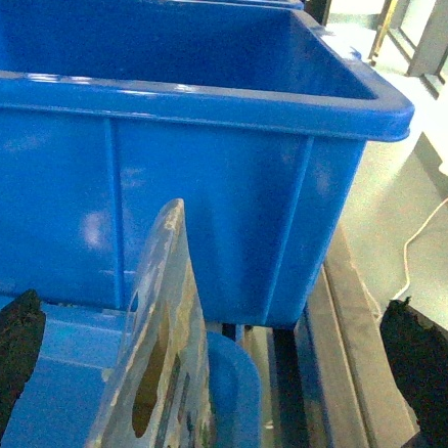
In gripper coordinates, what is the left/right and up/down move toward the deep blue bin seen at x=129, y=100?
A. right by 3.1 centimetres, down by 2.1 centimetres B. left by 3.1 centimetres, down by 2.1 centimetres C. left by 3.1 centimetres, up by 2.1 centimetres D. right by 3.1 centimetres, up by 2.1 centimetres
C.
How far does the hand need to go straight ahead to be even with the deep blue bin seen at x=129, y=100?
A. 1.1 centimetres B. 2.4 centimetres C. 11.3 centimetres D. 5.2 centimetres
C.
